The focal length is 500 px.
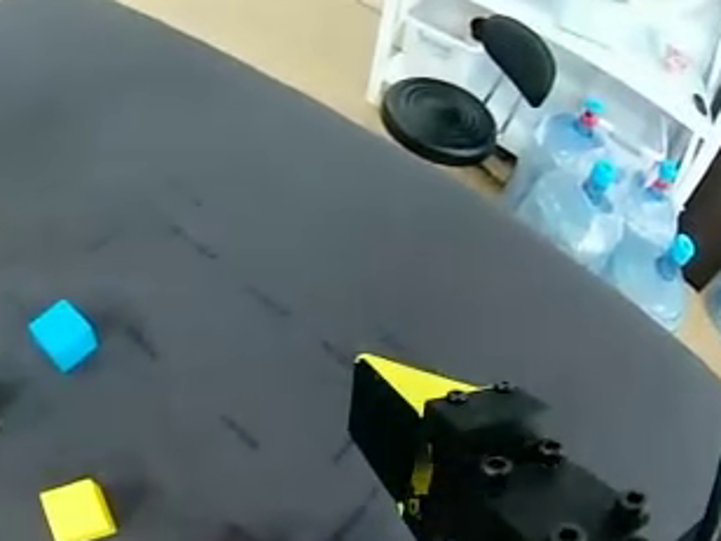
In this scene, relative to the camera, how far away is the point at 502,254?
0.423 meters

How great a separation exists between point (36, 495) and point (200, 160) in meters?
0.303

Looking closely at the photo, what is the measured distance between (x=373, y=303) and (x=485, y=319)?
0.092 meters

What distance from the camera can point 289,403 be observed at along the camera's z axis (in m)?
0.307

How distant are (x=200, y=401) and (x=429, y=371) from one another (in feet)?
0.510

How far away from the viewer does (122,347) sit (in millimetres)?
296

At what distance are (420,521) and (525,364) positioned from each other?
30.3cm

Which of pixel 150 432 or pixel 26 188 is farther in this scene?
pixel 26 188

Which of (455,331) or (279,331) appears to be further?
(455,331)

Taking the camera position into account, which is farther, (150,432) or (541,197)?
(541,197)

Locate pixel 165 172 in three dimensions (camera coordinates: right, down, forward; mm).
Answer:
(-165, -83, 392)

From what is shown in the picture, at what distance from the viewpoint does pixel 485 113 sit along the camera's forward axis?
122.2cm

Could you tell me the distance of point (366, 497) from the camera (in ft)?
0.931

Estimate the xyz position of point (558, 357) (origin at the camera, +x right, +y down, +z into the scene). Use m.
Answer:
(0.164, 0.072, 0.375)

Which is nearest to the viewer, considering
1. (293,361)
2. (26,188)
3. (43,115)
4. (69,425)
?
(69,425)

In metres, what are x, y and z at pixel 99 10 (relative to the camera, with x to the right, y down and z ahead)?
(-0.339, -0.355, 0.536)

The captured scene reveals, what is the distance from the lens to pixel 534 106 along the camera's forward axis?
3.597 ft

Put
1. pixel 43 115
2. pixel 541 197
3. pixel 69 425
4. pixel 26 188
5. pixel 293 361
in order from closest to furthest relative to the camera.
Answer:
1. pixel 69 425
2. pixel 293 361
3. pixel 26 188
4. pixel 43 115
5. pixel 541 197

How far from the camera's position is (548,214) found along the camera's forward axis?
43.25 inches

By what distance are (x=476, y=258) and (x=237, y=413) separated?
229mm

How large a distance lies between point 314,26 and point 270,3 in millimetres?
291

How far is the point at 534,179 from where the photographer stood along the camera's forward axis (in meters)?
1.241

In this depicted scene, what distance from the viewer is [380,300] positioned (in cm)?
36.8
